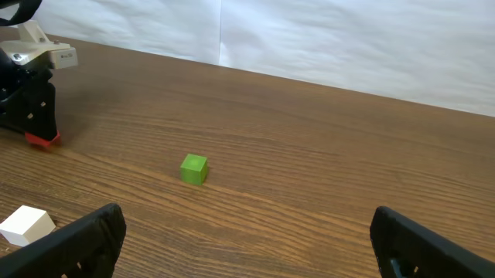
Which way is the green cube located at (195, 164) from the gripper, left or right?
In the photo, the green cube located at (195, 164) is found to the left of the gripper.
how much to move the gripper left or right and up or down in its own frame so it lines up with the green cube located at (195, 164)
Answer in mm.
To line the gripper up with the green cube located at (195, 164) in its own frame, it should move 68mm left and 104mm down.
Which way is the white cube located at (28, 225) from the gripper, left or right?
In the photo, the white cube located at (28, 225) is found to the left of the gripper.
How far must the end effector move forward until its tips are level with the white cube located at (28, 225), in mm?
The gripper's remaining advance to be level with the white cube located at (28, 225) is 89mm.
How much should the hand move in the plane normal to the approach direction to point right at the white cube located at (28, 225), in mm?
To center the white cube located at (28, 225) on the tool axis, the gripper moves 201mm left and 102mm down.
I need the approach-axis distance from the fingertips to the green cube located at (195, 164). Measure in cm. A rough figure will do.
The forward offset of the green cube located at (195, 164) from the gripper's fingertips along the gripper's pointing direction is 19cm.
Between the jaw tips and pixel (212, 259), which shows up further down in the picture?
Pixel (212, 259) is further down in the picture.
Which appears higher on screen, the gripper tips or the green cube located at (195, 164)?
The green cube located at (195, 164) is higher in the photo.
